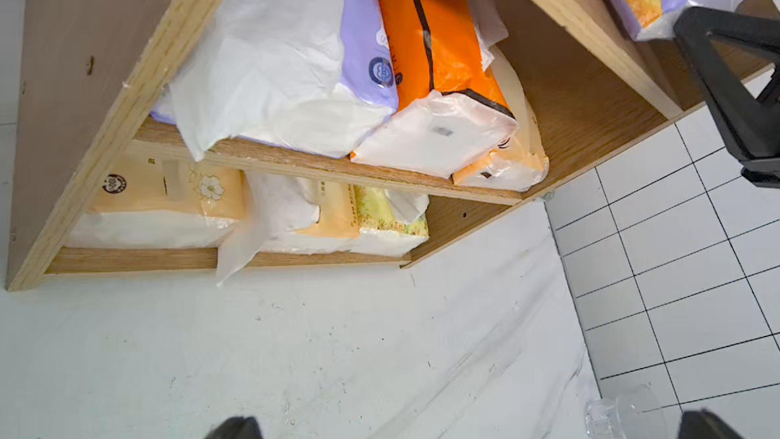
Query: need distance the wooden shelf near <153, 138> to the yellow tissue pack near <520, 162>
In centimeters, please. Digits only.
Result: 23.7
